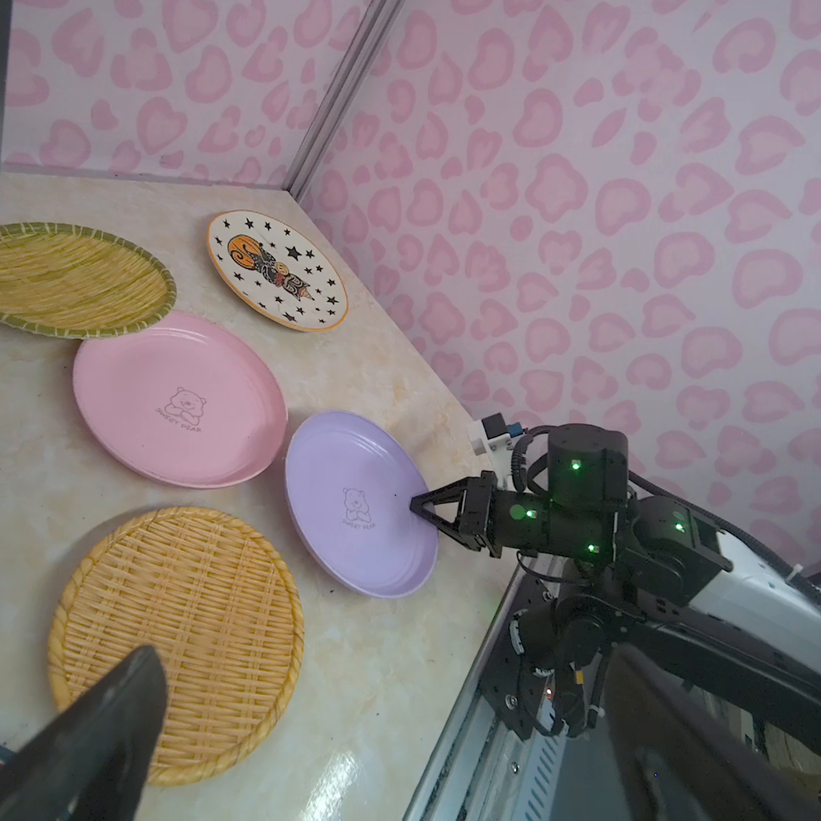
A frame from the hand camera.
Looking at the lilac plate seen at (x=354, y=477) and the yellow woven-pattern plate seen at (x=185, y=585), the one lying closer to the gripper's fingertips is the yellow woven-pattern plate.
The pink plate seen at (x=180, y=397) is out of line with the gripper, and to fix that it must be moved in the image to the right.
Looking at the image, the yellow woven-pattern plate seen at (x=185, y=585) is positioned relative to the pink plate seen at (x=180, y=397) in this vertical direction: down.
